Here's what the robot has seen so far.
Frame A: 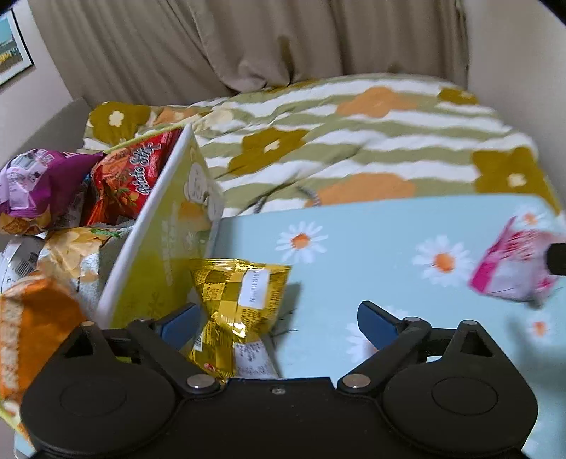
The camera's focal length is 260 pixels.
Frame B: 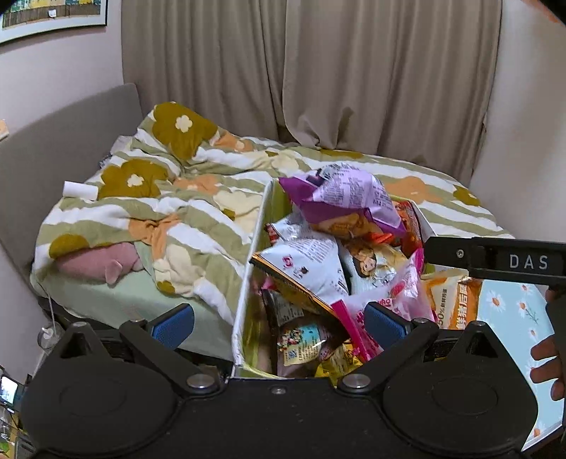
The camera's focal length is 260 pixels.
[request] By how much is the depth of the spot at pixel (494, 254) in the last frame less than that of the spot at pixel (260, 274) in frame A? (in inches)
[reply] 4.1 inches
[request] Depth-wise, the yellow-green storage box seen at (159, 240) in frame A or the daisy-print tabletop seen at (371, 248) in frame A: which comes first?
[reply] the yellow-green storage box
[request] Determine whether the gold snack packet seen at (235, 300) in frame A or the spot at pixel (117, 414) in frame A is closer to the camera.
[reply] the spot at pixel (117, 414) in frame A
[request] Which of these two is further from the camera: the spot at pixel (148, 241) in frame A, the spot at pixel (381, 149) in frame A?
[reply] the spot at pixel (381, 149) in frame A
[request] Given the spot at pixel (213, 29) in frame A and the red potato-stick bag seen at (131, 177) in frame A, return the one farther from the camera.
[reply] the spot at pixel (213, 29) in frame A
